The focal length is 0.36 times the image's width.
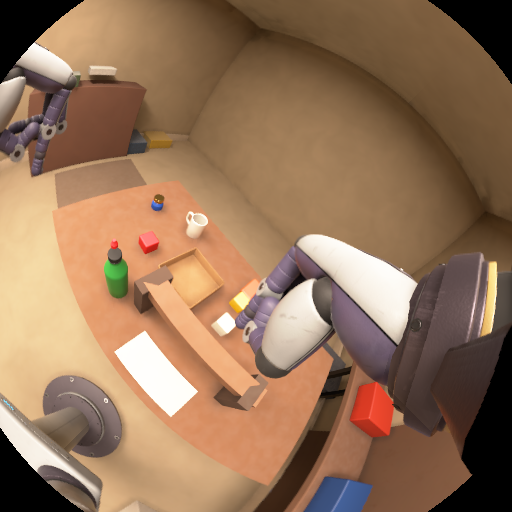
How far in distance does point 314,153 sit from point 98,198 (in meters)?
2.265

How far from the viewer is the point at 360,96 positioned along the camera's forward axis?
137.2 centimetres

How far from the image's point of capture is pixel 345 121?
162.7 centimetres

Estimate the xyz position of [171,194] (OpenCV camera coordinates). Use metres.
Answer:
(-0.430, -0.313, 0.843)

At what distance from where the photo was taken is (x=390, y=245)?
190.1cm

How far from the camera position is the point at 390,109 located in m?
1.255

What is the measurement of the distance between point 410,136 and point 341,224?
1479 mm

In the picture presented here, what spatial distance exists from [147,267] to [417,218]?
8.413ft

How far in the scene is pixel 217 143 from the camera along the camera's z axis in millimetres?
2664

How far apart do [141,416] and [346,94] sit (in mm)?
3520

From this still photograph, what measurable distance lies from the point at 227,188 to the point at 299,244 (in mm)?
2763

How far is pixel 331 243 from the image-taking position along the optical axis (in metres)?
0.097

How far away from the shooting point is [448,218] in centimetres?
132.9

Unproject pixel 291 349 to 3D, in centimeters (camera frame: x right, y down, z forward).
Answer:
(1.7, 4.5, 8.1)

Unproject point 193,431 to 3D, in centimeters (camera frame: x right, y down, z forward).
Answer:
(-18.0, 50.4, 34.1)

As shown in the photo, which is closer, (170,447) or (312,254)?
(312,254)

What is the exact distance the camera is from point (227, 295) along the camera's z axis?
2.322ft

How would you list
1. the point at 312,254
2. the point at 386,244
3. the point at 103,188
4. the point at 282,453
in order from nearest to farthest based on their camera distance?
the point at 312,254
the point at 282,453
the point at 103,188
the point at 386,244

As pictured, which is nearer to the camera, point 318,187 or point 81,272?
point 81,272

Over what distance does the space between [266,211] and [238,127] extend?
4.642ft

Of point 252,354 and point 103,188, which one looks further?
point 103,188

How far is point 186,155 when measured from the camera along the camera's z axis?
2.595 m

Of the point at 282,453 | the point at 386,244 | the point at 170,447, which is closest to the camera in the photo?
the point at 282,453
